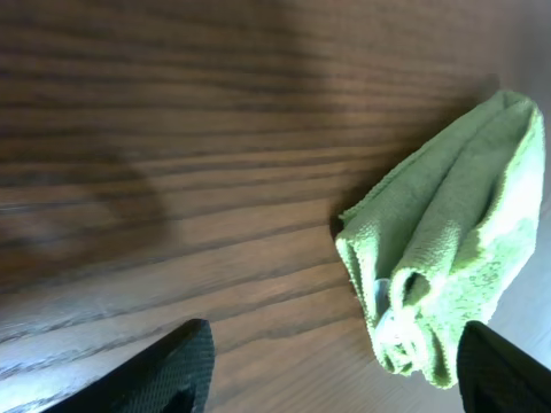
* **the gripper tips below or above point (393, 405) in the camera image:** above
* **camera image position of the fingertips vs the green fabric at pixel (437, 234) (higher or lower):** lower
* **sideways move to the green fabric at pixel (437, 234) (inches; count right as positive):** 2
